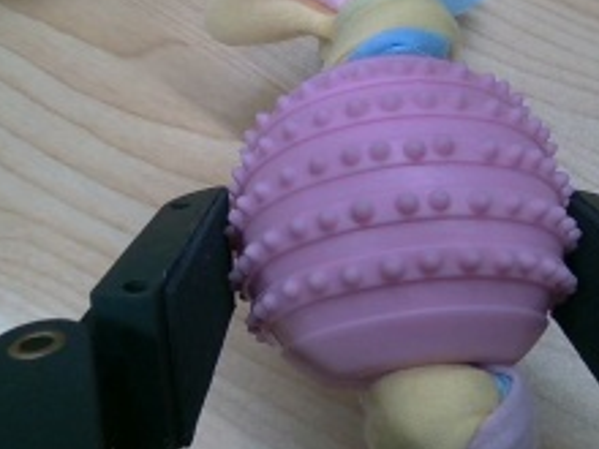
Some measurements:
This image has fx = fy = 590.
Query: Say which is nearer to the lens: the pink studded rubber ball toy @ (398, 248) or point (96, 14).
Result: The pink studded rubber ball toy @ (398, 248).
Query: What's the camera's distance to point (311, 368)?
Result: The depth is 8.3 cm.
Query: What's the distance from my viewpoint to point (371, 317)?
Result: Point (371, 317) sits about 7.6 cm away.
